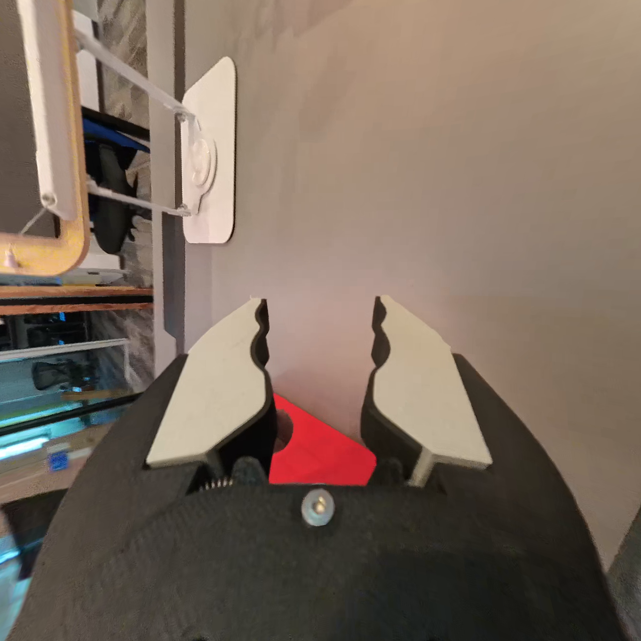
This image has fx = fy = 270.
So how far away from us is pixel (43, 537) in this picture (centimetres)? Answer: about 85.6 centimetres
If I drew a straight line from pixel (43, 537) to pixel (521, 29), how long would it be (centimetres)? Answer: about 148.7 centimetres
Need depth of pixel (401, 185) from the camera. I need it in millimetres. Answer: about 205 millimetres
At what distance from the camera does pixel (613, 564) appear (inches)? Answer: about 5.7 inches
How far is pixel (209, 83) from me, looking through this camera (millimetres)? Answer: about 371 millimetres
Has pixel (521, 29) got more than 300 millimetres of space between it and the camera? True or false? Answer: false
